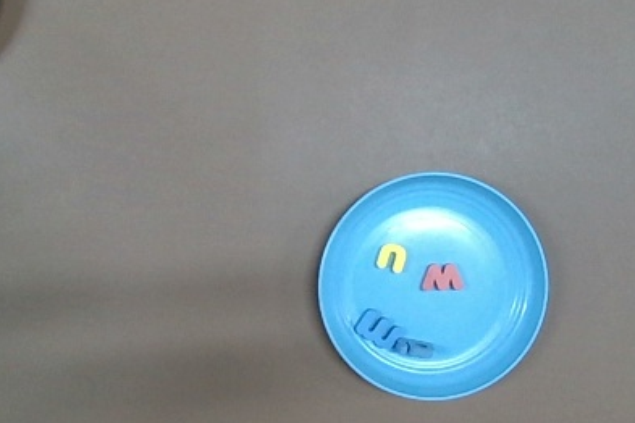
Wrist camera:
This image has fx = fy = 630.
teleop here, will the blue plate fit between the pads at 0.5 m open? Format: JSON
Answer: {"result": true}
